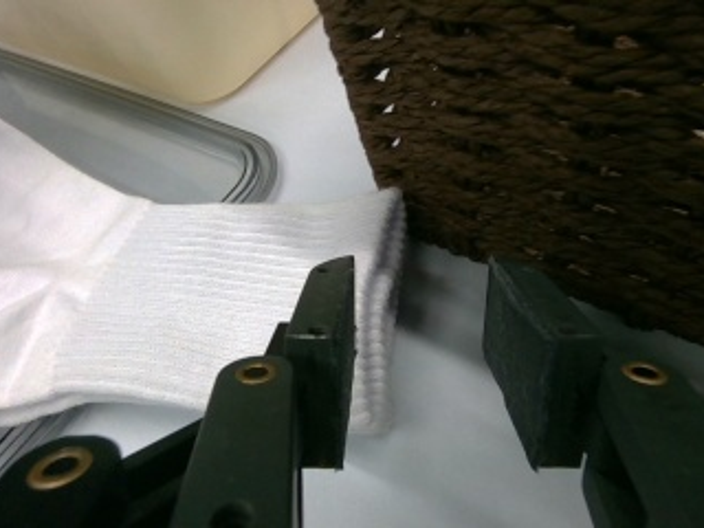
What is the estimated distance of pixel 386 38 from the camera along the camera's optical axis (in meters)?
0.104

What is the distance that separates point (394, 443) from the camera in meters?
0.128

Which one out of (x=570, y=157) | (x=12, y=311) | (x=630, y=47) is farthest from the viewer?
(x=12, y=311)

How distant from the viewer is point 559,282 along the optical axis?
134mm

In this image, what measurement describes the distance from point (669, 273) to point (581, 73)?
56mm

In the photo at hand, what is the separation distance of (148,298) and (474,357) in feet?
0.336

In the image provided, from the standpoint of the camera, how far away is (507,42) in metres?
0.087

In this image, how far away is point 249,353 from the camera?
0.124 meters

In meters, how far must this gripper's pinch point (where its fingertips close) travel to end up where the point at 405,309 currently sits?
0.039

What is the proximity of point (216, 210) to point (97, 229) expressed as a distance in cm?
5.1

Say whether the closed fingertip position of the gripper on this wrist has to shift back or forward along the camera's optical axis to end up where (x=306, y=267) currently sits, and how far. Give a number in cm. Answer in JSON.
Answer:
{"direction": "forward", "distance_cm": 2.2}

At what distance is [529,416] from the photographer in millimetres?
77

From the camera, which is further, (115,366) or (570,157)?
(115,366)

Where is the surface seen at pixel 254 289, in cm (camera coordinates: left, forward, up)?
(2.9, 14.6, -0.8)

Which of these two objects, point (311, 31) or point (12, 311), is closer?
point (12, 311)

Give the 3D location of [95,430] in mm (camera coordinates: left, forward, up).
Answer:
(78, 151, -51)

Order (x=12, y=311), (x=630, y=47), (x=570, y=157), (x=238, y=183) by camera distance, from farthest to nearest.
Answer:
(x=238, y=183), (x=12, y=311), (x=570, y=157), (x=630, y=47)

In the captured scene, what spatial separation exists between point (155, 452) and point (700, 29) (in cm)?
9.7

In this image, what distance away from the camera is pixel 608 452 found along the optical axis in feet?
0.210

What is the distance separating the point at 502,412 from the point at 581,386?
0.195 ft

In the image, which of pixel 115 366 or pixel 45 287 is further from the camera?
pixel 45 287

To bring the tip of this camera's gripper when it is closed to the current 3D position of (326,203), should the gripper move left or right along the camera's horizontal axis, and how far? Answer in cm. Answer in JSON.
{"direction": "left", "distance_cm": 2.3}

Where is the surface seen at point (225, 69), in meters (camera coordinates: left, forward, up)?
(0.059, 0.228, 0.091)

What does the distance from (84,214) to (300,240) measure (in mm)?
100

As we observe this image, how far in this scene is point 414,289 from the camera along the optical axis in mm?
153

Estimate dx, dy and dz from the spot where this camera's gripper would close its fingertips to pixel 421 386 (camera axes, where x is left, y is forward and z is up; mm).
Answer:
(-4, 23, -28)

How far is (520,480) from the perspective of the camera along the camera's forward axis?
0.378 feet
